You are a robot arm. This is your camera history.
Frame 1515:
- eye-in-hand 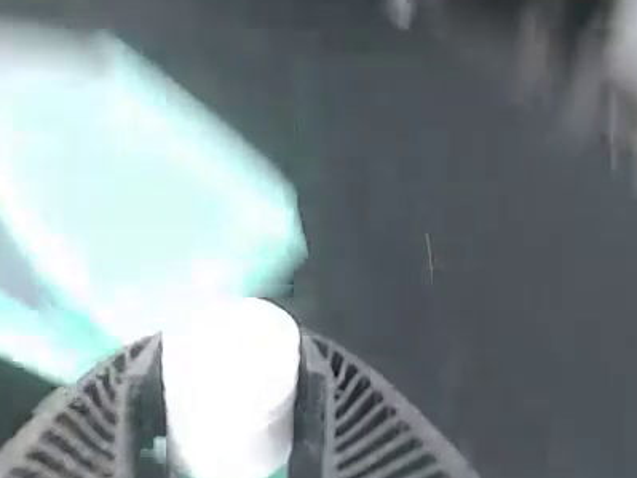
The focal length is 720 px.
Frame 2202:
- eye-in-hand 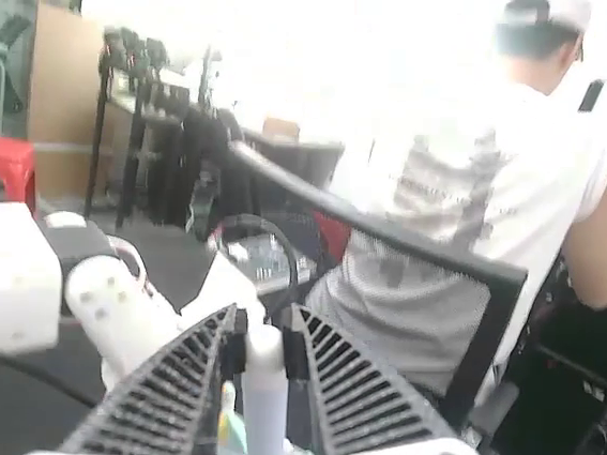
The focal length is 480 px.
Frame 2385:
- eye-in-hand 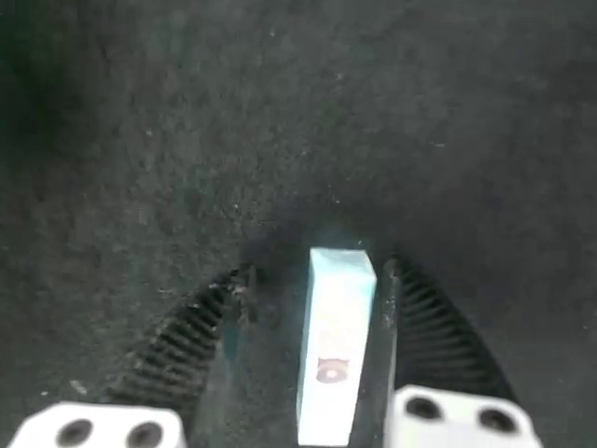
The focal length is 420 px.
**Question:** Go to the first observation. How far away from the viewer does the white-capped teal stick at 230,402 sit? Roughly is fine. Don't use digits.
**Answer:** twelve centimetres

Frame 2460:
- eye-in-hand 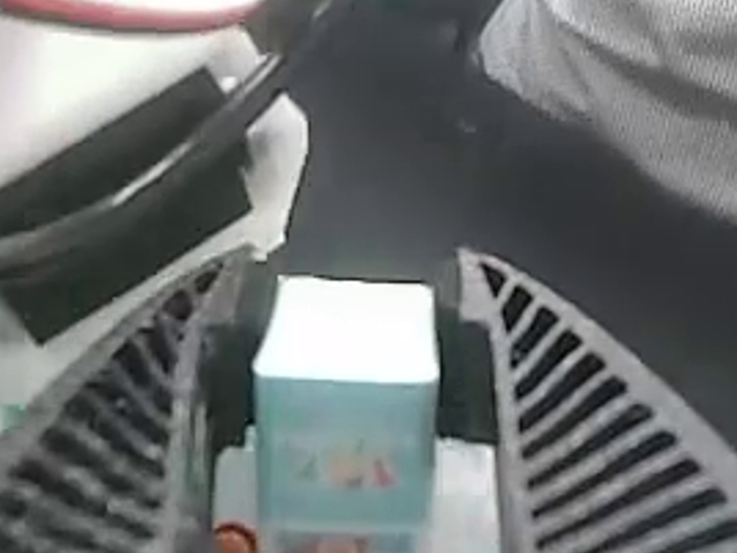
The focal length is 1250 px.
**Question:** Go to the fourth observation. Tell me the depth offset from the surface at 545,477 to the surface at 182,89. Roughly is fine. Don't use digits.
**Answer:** five centimetres

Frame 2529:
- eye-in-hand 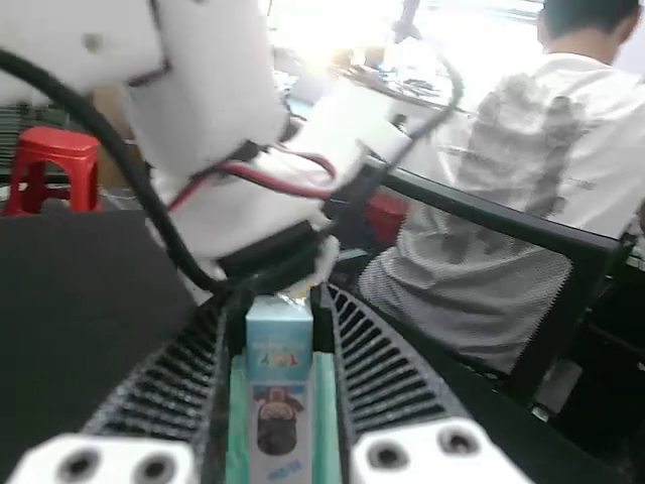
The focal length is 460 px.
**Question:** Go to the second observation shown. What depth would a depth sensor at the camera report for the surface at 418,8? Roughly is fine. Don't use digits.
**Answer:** two hundred forty-nine centimetres

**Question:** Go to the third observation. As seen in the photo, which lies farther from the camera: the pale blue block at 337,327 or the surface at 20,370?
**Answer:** the surface at 20,370

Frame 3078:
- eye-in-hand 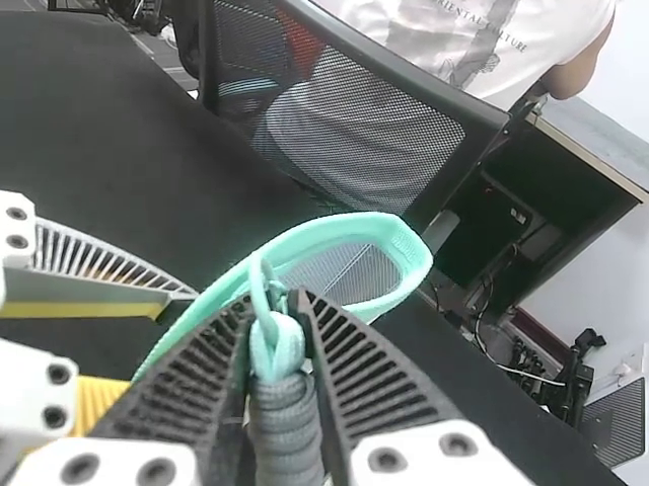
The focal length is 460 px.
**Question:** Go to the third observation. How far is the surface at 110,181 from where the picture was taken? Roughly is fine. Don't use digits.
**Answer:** twelve centimetres

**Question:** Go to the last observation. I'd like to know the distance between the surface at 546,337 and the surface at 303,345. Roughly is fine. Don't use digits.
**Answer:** one hundred ninety-two centimetres

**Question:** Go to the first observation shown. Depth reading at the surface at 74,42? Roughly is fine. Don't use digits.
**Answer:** thirty-nine centimetres

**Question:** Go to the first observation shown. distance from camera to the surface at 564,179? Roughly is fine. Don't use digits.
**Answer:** forty-four centimetres

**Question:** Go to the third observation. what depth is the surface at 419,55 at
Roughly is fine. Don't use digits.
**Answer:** ten centimetres

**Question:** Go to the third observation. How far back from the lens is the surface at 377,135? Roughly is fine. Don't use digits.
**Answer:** eleven centimetres

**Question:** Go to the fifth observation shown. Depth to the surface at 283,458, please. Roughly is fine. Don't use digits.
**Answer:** thirteen centimetres

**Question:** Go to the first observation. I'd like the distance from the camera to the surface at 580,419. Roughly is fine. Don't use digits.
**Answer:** thirty-six centimetres

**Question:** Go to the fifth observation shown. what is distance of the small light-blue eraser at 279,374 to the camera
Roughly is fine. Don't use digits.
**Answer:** thirteen centimetres

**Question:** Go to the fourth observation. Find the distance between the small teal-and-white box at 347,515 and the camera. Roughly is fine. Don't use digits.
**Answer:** thirteen centimetres

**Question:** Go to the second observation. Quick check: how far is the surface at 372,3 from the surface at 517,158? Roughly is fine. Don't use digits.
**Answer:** two hundred eighteen centimetres

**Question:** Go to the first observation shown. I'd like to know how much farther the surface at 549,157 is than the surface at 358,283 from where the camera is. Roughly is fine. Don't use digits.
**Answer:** nine centimetres

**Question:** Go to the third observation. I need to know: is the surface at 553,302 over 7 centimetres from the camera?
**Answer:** yes

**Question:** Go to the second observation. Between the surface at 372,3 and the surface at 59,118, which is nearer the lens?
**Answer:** the surface at 59,118

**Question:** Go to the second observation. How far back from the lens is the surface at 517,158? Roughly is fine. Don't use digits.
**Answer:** seventy centimetres

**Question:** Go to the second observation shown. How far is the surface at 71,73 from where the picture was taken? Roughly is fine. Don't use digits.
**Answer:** two hundred eight centimetres

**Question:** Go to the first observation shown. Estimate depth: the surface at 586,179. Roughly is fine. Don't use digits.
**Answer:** forty-five centimetres

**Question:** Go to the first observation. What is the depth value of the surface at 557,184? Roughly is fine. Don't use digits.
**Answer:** forty-four centimetres

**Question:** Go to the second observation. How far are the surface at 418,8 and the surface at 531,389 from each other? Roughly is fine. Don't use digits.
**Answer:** one hundred ninety centimetres

